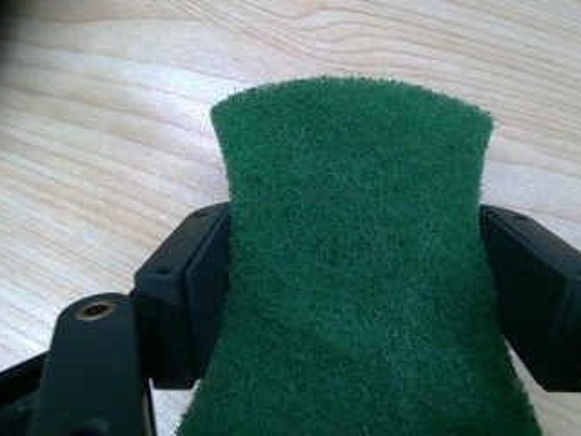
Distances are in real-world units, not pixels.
straight-line distance the spot at pixel [218, 349] to the spot at pixel [505, 100] - 125 mm.
true distance the spot at pixel [284, 186] to the spot at pixel [561, 53] - 128 mm.
camera distance the spot at pixel [160, 26] minus the spot at pixel [218, 349] - 71 mm.
distance between the spot at pixel [160, 26] and the spot at pixel [173, 29] - 5 mm.
nearer item, the spot at pixel [284, 186] vs the spot at pixel [173, 29] - The spot at pixel [284, 186].
depth of the spot at pixel [561, 53] - 138 mm.
